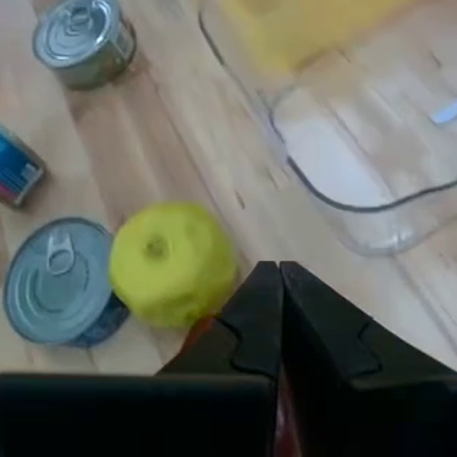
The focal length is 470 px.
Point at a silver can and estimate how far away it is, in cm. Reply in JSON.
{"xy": [61, 280], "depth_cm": 31.3}
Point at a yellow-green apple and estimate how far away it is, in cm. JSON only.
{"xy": [172, 263], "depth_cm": 25.6}
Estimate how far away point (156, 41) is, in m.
0.416
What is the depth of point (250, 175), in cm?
33.6
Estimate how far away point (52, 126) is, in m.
0.412
